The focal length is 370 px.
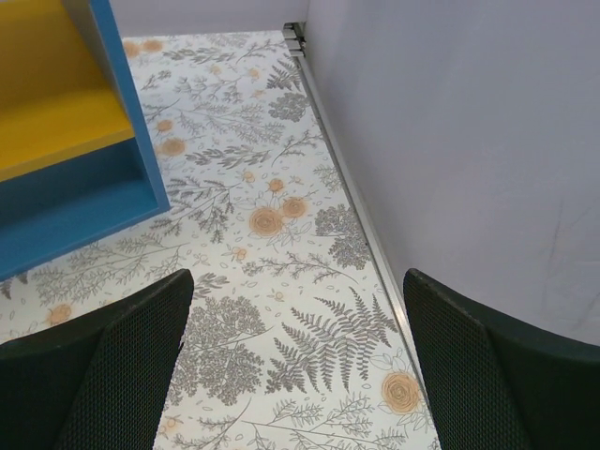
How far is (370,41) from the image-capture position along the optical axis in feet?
1.431

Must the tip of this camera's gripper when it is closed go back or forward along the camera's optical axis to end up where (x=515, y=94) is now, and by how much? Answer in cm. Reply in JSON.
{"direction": "forward", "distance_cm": 11.6}

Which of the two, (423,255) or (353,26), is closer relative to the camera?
(423,255)

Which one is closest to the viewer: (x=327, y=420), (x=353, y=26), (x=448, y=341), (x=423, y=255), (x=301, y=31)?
(x=448, y=341)

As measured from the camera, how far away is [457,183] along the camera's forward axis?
13.27 inches

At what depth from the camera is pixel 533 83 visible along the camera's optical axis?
0.250 meters

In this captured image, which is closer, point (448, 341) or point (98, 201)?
point (448, 341)

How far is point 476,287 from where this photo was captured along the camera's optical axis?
336 mm

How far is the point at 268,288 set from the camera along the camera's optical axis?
407 millimetres

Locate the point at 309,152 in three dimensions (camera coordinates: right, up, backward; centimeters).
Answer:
(1.3, 10.6, -50.8)

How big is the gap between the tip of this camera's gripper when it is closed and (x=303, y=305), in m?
0.263

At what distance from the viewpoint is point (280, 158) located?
1.623 feet

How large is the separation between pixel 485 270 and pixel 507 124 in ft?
0.411

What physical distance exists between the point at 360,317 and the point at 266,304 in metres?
0.105

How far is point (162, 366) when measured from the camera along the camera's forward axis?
0.116m

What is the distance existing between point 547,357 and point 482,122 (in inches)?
11.03

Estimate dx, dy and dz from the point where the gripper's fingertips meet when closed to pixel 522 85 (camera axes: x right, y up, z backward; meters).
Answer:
(0.159, 0.121, -0.109)

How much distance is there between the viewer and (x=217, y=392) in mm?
351

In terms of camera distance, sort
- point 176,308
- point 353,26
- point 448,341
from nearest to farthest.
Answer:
point 448,341 < point 176,308 < point 353,26

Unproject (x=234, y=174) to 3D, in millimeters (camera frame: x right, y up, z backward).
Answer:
(-84, 70, -472)

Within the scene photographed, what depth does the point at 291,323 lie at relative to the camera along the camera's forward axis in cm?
39.2

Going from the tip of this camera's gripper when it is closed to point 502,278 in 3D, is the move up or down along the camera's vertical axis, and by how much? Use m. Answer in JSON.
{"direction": "down", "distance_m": 0.023}

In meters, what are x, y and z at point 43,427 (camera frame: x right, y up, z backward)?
(-0.046, -0.035, -0.065)

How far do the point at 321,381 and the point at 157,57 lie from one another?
1.670 feet

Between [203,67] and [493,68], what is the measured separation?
42.3cm

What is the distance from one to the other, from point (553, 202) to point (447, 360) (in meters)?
0.207

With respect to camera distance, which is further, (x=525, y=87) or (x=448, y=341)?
(x=525, y=87)
